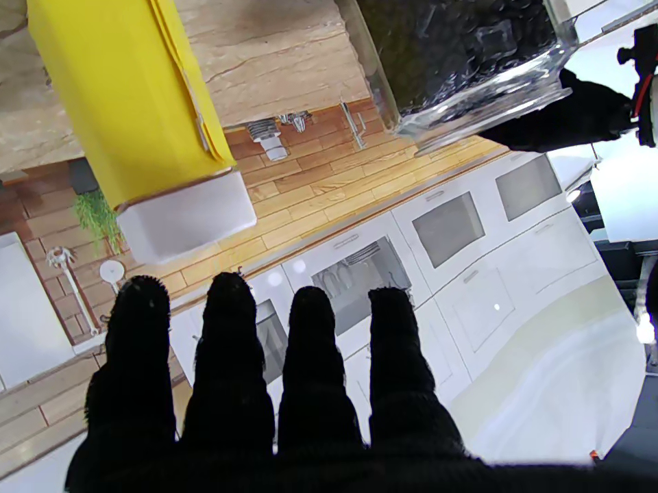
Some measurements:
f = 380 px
Operator: Depth estimate for the spot at x=20, y=105, please. A rough figure will do. Write numbers in words.
Robot: twenty-five centimetres
Operator: Along the viewing direction, how far away is the spot at x=169, y=72? A rough figure will do. Write numbers in words.
Robot: seventeen centimetres
Operator: Distance from camera to the spot at x=592, y=405: does it exceed 80 centimetres? Reply YES or NO.
Robot: YES
Operator: Work out how far the spot at x=332, y=159 is from the camera's viewpoint. A rough figure will do. Write numbers in words.
Robot: seventy-nine centimetres
